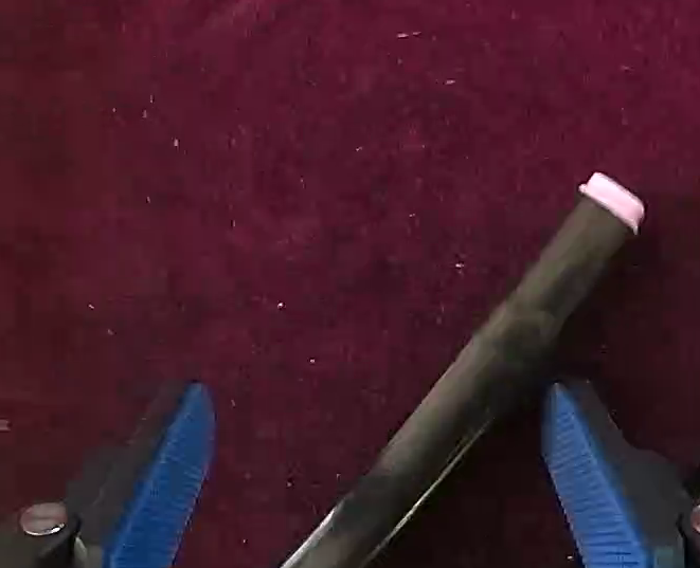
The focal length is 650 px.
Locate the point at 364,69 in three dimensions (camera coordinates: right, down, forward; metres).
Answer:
(0.003, -0.048, 0.142)

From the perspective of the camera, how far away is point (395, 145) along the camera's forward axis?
139 millimetres

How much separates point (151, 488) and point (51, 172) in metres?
0.107

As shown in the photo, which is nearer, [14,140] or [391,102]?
[391,102]

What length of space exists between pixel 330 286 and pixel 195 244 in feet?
0.114

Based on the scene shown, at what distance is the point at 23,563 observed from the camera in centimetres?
7.2

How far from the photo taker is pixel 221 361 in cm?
14.7

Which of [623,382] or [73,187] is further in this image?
[73,187]

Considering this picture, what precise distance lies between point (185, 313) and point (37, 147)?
6.9 centimetres

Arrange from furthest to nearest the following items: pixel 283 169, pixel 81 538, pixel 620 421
pixel 283 169, pixel 620 421, pixel 81 538

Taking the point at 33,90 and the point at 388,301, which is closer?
the point at 388,301

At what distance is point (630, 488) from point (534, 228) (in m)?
0.062

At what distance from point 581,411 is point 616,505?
0.023 m

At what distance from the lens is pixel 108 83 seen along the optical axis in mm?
162

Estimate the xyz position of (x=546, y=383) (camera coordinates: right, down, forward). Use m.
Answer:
(0.039, 0.020, 0.127)

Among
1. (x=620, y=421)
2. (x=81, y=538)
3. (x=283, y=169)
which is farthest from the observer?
(x=283, y=169)

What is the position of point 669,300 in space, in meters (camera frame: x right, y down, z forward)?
(0.064, 0.004, 0.121)

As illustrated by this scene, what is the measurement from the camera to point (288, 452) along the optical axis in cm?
14.1

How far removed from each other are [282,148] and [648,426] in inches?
3.93

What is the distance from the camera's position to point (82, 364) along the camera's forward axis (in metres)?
0.158

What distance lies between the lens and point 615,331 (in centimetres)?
12.4

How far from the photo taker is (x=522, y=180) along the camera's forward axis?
0.131m

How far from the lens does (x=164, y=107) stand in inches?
6.14
